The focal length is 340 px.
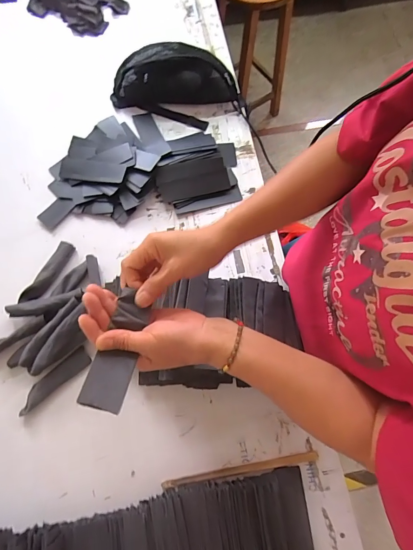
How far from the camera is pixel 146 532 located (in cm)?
52.0

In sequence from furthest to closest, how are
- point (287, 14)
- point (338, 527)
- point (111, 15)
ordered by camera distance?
point (287, 14)
point (111, 15)
point (338, 527)

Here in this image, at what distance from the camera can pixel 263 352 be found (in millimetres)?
376

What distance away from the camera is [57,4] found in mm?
875

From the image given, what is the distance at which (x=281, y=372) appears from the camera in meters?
0.37

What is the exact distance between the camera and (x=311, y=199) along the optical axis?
16.29 inches

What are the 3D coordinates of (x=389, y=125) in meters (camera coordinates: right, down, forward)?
(0.181, -0.148, 0.333)

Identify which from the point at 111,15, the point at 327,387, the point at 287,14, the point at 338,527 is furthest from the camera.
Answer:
the point at 287,14

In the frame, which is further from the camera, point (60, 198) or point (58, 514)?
point (60, 198)

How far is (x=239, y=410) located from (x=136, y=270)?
360 millimetres

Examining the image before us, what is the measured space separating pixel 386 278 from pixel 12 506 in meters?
0.67

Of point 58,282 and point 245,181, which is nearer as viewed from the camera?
point 58,282

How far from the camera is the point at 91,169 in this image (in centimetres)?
72.6

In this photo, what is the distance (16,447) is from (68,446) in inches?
3.43

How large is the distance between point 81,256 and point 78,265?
0.071ft

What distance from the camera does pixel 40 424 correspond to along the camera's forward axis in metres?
0.60

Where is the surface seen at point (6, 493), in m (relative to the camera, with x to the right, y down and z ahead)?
(-0.334, 0.366, 0.561)

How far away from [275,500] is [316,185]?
1.581 feet

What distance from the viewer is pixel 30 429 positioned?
0.60 metres

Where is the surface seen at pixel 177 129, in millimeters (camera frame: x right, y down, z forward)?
(-67, -344, 792)

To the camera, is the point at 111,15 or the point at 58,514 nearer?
the point at 58,514

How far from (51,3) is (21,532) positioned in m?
1.18

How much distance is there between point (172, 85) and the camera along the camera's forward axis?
786 mm
